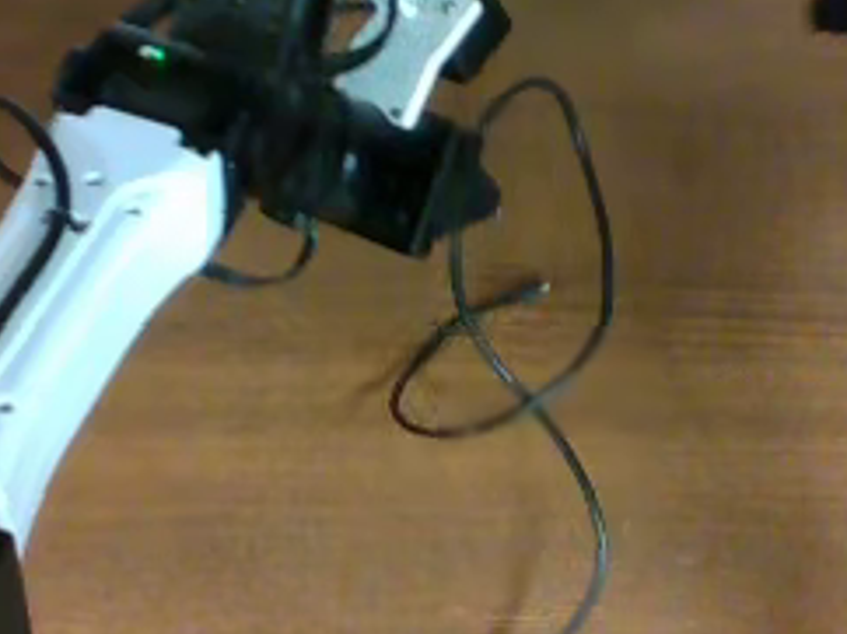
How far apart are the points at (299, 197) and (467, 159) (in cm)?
8.0
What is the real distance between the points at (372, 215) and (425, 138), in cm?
4.3
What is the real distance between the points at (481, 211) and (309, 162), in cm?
14.7
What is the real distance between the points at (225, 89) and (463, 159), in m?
0.164
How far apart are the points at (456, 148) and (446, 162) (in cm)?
0.8
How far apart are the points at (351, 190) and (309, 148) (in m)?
0.036
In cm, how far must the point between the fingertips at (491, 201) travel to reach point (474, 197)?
1.4
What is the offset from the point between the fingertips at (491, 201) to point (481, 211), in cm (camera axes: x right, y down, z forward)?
-0.6, 0.6, -1.2
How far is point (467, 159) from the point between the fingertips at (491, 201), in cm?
10.2
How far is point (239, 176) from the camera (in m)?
0.602
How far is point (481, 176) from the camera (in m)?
0.804
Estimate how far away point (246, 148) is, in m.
0.600
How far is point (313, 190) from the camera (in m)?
0.703
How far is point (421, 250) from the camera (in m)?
0.725
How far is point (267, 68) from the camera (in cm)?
60.1
